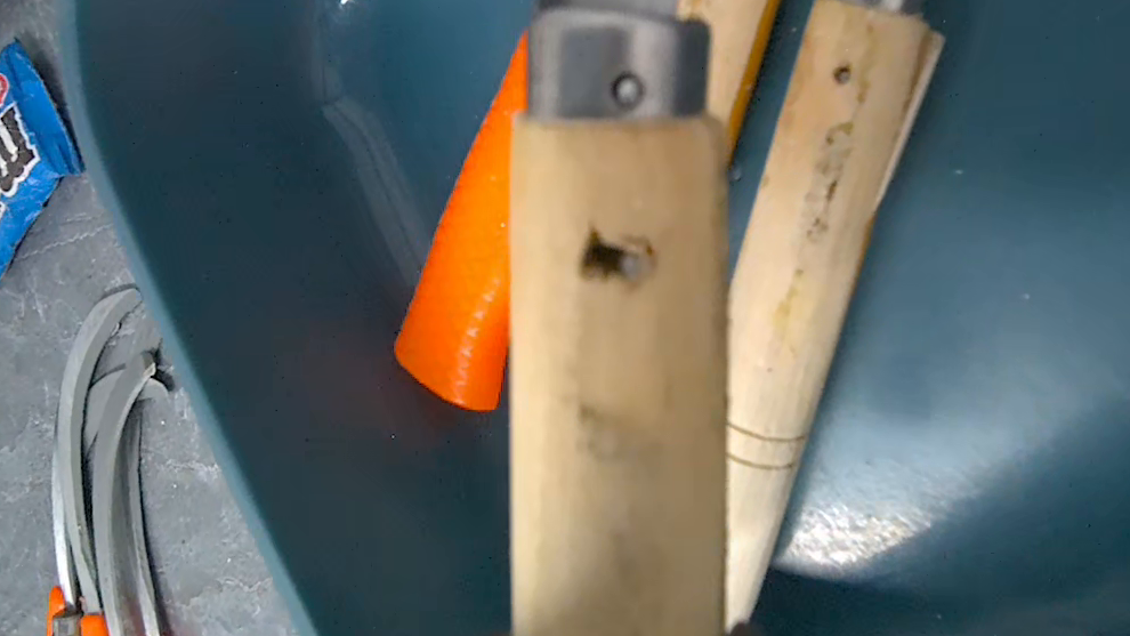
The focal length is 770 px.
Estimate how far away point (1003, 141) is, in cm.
14.0
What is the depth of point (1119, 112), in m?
0.13
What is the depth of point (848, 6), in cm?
13.0
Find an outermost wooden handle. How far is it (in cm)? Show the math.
Location: (619, 200)
Edge pixels: (511, 518), (723, 518)
Size in the image = 723 - 511 = 212 px
Physical size ≈ 1.9 cm
Distance = focal length * physical size / size in the image = 770 * 1.9 / 212 = 6.9 cm
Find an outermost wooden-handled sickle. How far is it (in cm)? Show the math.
Location: (870, 48)
Edge pixels: (803, 42), (925, 86)
Size in the image = sqrt((925 - 803)^2 + (86 - 42)^2) = 130 px
Physical size ≈ 2.2 cm
Distance = focal length * physical size / size in the image = 770 * 2.2 / 130 = 13.0 cm
